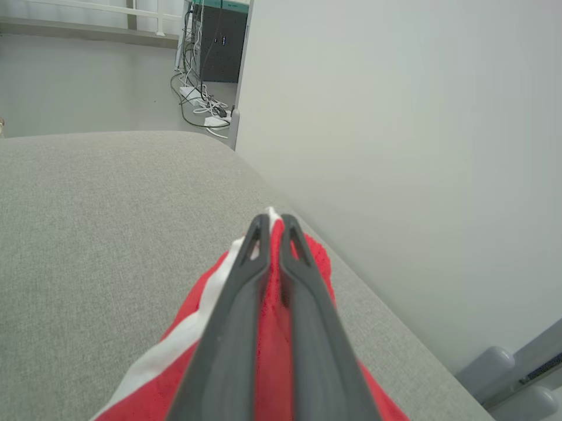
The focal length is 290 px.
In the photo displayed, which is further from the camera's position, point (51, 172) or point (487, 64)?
point (487, 64)

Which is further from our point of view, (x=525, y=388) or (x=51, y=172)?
(x=525, y=388)

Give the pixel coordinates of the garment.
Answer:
[272, 309]

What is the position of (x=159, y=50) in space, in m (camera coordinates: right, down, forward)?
(-1.036, -1.367, 2.370)

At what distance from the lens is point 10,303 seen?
201 millimetres

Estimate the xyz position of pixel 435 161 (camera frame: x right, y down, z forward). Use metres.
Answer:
(0.262, -0.084, 0.484)

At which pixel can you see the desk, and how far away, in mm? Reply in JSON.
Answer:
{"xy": [51, 204], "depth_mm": 288}

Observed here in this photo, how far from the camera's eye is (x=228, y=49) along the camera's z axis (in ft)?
5.813

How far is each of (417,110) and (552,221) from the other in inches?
10.21

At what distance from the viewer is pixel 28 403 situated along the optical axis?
159mm

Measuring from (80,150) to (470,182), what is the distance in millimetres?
578

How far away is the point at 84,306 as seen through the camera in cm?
21.3

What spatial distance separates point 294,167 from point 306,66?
0.851 ft

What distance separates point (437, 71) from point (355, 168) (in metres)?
0.235

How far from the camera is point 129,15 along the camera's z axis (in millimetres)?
2212

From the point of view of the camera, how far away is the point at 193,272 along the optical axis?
0.263 metres

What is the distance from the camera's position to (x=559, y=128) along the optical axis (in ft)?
1.145

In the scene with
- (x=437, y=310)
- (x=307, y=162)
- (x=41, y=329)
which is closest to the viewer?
(x=41, y=329)

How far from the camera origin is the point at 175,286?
24.7 cm
